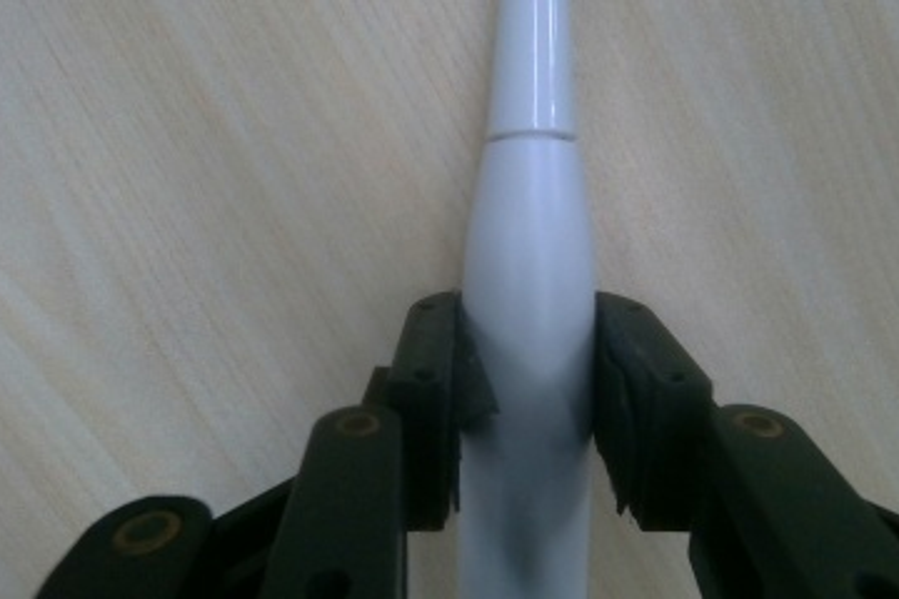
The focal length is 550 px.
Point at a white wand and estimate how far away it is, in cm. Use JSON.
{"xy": [528, 188], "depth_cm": 8.1}
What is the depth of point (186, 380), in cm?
11.5
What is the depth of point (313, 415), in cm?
11.7
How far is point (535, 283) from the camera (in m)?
0.082
